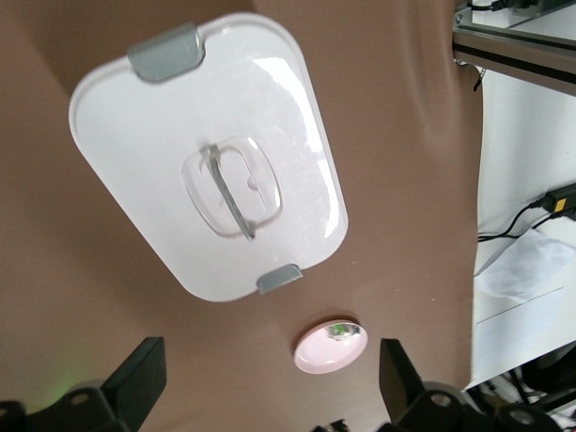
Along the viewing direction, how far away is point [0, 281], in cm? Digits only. 56.7
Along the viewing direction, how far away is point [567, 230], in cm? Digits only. 90.8
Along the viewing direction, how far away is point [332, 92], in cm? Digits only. 54.7
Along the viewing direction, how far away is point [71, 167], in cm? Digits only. 50.6
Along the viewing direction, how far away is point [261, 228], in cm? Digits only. 45.9
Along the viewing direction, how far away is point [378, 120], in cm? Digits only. 59.1
